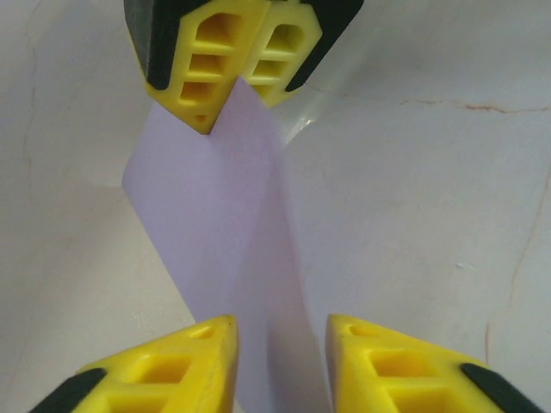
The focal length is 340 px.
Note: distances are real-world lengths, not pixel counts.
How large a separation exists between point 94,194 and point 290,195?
0.389 feet

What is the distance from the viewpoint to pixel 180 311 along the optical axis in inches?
5.81

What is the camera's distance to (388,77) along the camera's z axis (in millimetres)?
144

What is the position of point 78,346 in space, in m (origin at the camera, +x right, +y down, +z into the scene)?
(-0.096, 0.068, 0.162)

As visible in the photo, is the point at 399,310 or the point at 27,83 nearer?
the point at 399,310

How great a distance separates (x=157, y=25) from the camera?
0.07 metres

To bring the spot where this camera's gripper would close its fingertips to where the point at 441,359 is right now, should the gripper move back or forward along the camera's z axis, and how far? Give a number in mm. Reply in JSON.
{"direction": "back", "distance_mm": 28}

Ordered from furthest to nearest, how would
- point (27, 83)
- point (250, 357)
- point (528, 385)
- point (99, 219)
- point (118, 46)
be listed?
point (27, 83) > point (118, 46) > point (99, 219) > point (250, 357) > point (528, 385)

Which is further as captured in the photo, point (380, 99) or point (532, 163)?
point (380, 99)

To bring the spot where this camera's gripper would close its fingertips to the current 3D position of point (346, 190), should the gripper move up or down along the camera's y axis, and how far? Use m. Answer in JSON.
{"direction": "up", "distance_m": 0.041}

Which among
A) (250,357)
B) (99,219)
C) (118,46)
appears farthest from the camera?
(118,46)

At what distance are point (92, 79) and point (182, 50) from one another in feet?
0.61

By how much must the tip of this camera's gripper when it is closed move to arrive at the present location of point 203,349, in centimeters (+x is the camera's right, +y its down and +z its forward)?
(-1.7, -0.4, -2.2)

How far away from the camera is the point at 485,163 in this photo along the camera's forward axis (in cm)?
12.0

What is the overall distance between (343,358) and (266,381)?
63mm

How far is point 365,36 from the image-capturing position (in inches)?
6.10

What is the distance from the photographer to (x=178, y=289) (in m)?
0.15

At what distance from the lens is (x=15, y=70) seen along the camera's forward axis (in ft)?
0.89

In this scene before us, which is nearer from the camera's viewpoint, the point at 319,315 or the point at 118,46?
the point at 319,315

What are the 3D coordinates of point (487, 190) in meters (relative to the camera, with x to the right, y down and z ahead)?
(0.074, -0.005, 0.117)

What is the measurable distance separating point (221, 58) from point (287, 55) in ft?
0.06

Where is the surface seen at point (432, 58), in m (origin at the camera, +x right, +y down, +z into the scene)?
(0.065, -0.062, 0.140)

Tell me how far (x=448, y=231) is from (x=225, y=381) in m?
0.09

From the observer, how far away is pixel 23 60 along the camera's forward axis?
0.27 metres

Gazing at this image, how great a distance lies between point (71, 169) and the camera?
0.672ft

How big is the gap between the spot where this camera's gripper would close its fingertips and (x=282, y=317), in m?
0.03

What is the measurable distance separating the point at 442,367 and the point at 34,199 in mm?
237
